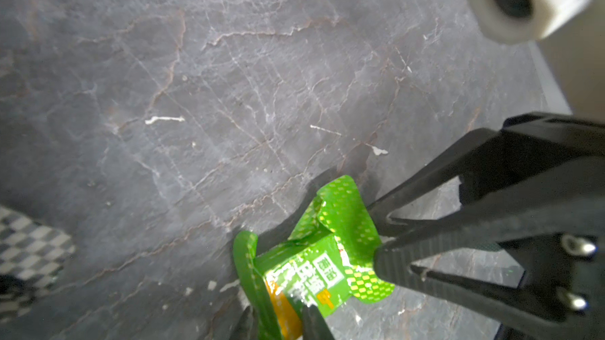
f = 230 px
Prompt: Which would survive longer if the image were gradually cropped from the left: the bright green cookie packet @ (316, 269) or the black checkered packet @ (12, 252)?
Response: the bright green cookie packet

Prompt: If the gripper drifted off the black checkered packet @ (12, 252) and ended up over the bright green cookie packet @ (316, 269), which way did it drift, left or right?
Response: right

